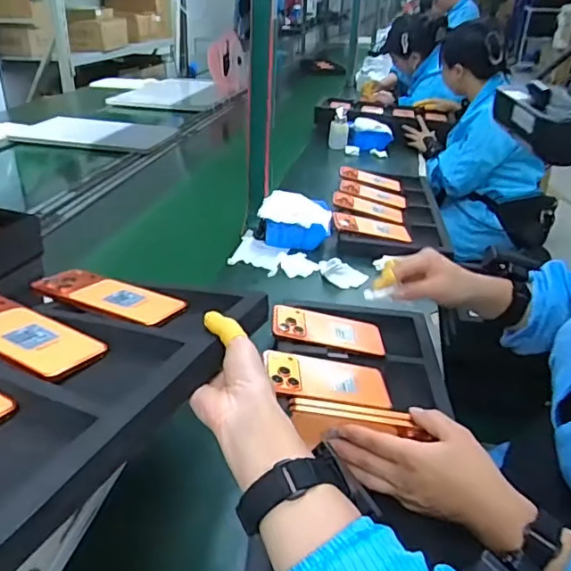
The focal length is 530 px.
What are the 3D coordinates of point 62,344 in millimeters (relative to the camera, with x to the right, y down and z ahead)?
(-201, 54, 474)

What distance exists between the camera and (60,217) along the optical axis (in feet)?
3.749

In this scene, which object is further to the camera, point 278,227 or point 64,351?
point 278,227

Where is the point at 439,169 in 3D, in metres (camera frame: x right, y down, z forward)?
(0.414, -0.313, 1.450)

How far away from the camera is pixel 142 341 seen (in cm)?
49.0

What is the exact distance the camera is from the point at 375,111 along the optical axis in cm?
156.9

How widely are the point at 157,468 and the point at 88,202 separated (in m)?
0.845

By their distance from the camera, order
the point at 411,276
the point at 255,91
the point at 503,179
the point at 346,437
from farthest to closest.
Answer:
the point at 503,179
the point at 255,91
the point at 411,276
the point at 346,437

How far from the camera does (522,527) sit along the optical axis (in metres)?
0.465

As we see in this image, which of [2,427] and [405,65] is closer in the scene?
[2,427]

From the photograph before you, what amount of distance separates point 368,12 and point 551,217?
1207mm

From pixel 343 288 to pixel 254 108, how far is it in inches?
15.30

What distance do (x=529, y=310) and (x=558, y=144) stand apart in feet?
1.338

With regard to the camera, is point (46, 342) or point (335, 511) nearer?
point (335, 511)

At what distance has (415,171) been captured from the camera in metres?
1.488

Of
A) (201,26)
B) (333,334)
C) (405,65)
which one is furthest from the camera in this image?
(201,26)

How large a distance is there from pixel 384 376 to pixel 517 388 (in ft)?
0.660

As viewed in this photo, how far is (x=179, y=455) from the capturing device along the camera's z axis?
594mm

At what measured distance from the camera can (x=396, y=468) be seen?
20.57 inches

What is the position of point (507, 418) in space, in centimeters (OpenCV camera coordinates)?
(32.7, 19.6, 82.0)

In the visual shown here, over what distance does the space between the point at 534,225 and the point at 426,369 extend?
827 millimetres

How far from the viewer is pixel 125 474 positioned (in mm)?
574

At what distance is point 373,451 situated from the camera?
535 millimetres
